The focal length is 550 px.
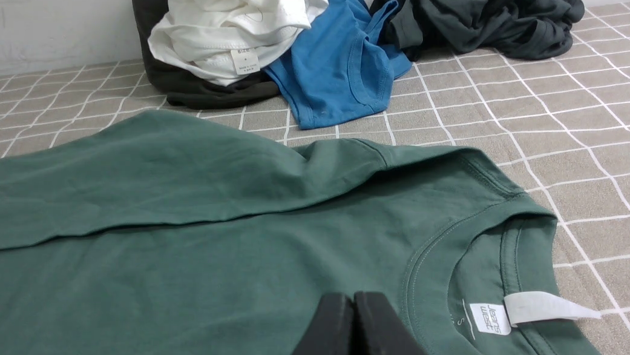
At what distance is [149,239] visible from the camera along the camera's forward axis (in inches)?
16.26

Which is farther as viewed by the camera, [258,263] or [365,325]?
[258,263]

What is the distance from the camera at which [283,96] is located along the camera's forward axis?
579mm

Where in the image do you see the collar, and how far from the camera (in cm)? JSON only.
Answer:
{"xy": [482, 234], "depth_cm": 35.1}

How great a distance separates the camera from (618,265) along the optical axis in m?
0.318

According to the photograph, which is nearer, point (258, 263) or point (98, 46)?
point (258, 263)

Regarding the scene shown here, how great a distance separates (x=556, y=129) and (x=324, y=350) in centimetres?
42.2

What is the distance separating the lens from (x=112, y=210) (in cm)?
44.4

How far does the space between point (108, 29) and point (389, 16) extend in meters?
0.385

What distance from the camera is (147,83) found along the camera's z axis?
2.217ft

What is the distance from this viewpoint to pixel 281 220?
0.408m

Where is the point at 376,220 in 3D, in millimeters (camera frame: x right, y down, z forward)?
(43, 30, 384)

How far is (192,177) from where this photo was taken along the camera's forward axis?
1.522 ft

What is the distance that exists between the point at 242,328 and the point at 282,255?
0.219 ft

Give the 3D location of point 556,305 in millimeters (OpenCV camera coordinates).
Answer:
(131, 70, 293)

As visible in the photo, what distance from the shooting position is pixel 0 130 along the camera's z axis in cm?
61.9

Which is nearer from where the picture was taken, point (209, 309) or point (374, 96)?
point (209, 309)
